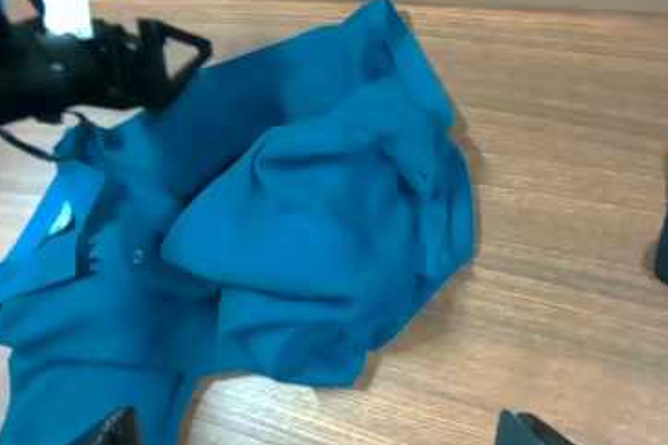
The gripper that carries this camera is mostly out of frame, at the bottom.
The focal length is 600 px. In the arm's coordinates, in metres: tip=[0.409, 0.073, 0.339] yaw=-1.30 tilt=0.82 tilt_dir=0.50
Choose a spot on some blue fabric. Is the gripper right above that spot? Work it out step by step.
Blue fabric: at (247, 237)
Spot straight below the gripper: (453, 442)
Offset right in the image ≈ -0.132 m
Offset up in the image ≈ 0.136 m
Image right, in the arm's axes = (cos(yaw), sin(yaw)) = (cos(-1.30), sin(-1.30)) = (0.267, -0.964)
Image up, in the arm's axes = (-sin(yaw), cos(yaw)) = (0.964, 0.267)
Move = offset right * image right + offset up * image up = -0.132 * (0.267, -0.964) + 0.136 * (0.964, 0.267) = (0.096, 0.164) m
Target = tip + move = (0.409, 0.073) + (0.096, 0.164) = (0.505, 0.237) m
Length of the move = sqrt(0.096^2 + 0.164^2) = 0.190 m
Lined up (within 0.02 m)? 0.190 >= 0.02, so no
